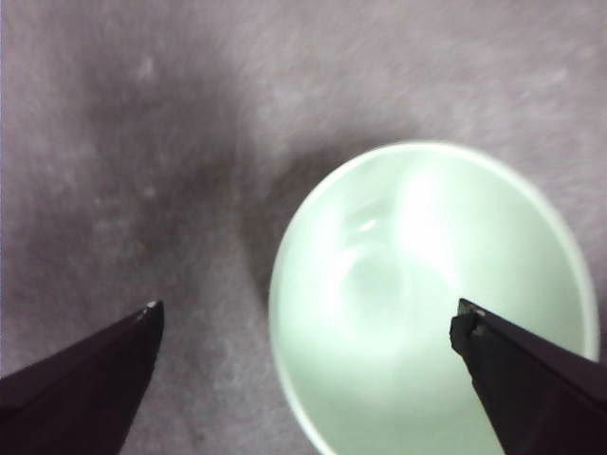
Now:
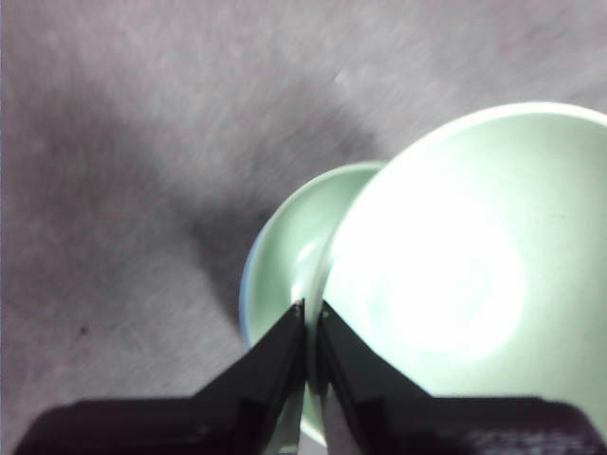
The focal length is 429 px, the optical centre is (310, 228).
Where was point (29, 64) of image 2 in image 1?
[441, 107]
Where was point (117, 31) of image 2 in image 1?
[515, 101]
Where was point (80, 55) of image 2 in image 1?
[482, 113]
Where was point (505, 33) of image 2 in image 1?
out of view
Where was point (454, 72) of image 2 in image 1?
out of view
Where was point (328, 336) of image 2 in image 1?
on the gripper
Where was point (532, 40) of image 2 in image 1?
out of view
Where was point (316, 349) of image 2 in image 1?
on the gripper
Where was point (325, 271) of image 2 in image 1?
moved
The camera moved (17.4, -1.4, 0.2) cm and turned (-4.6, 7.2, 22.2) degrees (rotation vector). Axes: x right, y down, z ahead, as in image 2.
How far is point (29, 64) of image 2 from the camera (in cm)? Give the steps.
In image 1: (441, 107)
Lens distortion: small
Without the rotation = (441, 107) rotated by (4.6, -7.2, -22.2) degrees = (327, 42)
Shift in x = 327 - 29 = 298 px
Pixels from centre = 327 - 310 = 17 px
Depth = (focal length * move right - pixels from centre * move ahead) / shift = (429 * 17.4 - 17 * 0.2) / 298 = (7464.6 - 3.4) / 298 = 7461.2 / 298 = 25.0 cm
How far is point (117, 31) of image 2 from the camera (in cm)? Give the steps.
In image 1: (515, 101)
Lens distortion: small
Without the rotation = (515, 101) rotated by (4.6, -7.2, -22.2) degrees = (391, 12)
Shift in x = 391 - 117 = 274 px
Pixels from centre = 391 - 310 = 81 px
Depth = (focal length * move right - pixels from centre * move ahead) / shift = (429 * 17.4 - 81 * 0.2) / 274 = (7464.6 - 16.2) / 274 = 7448.4 / 274 = 27.2 cm
